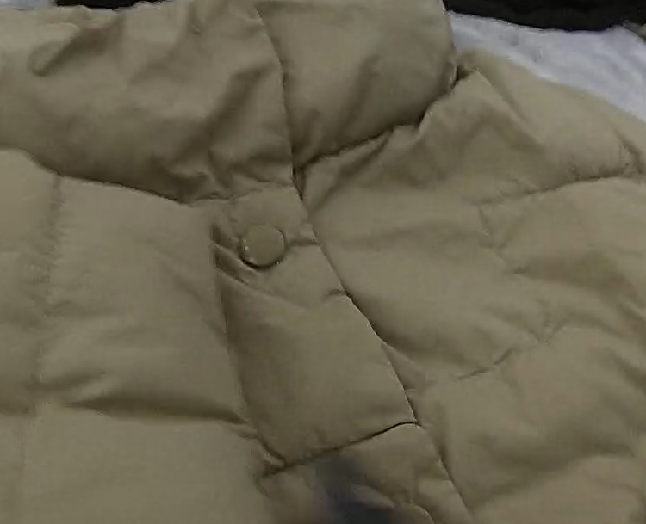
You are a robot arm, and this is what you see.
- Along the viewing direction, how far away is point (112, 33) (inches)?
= 6.8
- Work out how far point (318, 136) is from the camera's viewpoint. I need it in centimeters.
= 18.9
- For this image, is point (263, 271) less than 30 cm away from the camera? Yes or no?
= yes
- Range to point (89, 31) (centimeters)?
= 16.8
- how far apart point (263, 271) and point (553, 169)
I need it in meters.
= 0.122
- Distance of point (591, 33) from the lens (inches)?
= 13.7
